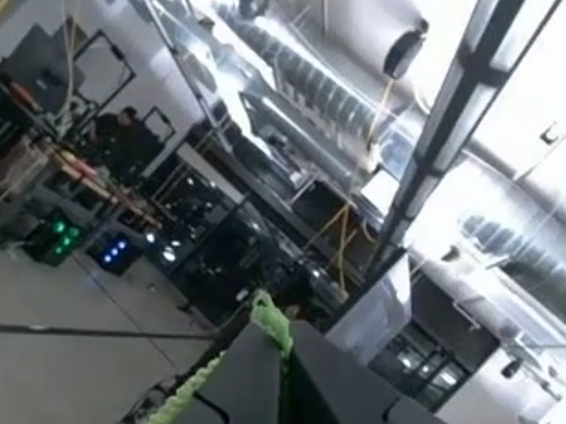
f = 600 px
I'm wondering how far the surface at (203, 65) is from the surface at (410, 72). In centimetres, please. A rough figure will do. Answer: 188cm.
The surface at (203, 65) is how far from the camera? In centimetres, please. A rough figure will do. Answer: 507cm.
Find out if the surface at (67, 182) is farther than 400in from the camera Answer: No.
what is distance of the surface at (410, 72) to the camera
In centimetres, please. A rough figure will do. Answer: 397cm.
